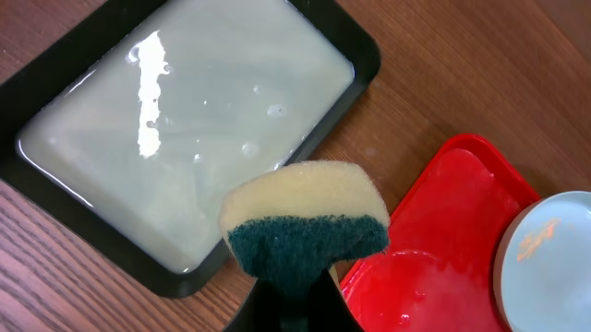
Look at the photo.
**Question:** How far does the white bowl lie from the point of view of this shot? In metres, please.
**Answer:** 0.334 meters.

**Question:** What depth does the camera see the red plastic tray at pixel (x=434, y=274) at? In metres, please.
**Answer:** 0.304 meters.

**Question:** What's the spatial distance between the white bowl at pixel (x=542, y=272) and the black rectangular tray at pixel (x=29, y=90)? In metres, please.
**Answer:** 0.512 meters.

